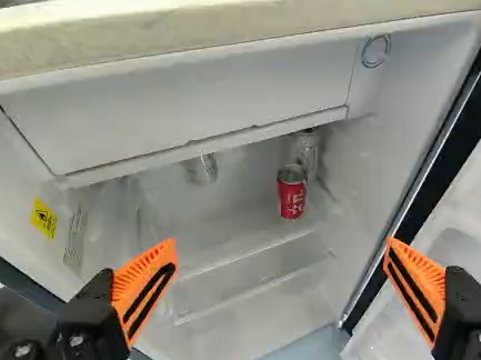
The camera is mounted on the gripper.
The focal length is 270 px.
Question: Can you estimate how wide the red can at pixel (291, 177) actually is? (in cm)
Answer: I'd say 5.1 centimetres.

